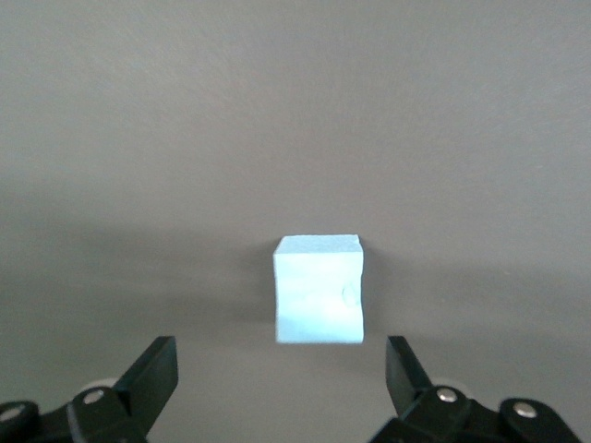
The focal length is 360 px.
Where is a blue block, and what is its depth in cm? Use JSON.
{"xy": [319, 268], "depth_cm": 23.5}
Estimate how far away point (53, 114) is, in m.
0.284
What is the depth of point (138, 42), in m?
0.270
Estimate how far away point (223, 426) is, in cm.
31.8
